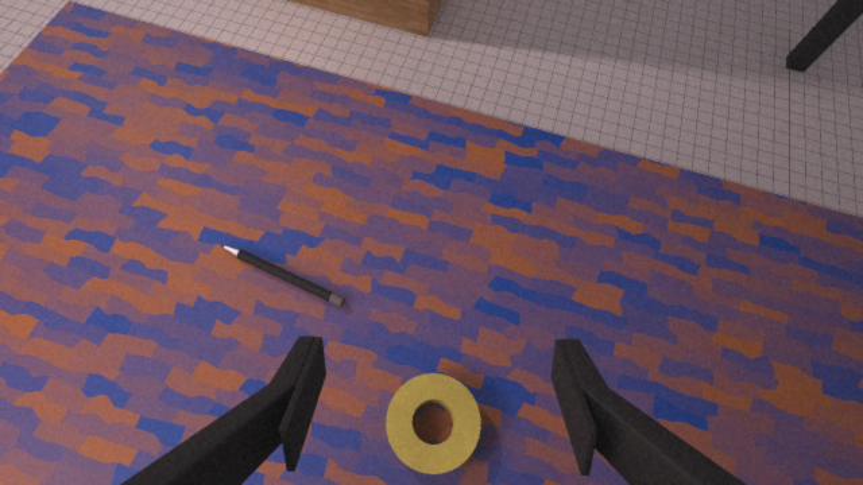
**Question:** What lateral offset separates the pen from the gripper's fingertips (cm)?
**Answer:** 13.0 cm left

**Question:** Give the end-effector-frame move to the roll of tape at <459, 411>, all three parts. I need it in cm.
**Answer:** 1.6 cm right, 18.9 cm down, 17.9 cm forward

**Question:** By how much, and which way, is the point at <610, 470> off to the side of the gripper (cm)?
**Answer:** 13.2 cm right

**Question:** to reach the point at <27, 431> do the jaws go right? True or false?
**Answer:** false

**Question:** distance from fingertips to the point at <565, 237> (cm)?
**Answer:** approx. 35.1 cm

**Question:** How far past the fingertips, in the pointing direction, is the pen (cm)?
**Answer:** approx. 26.4 cm

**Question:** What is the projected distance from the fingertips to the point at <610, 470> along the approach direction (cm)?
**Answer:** approx. 16.5 cm

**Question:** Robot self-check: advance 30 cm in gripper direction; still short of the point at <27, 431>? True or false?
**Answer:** false

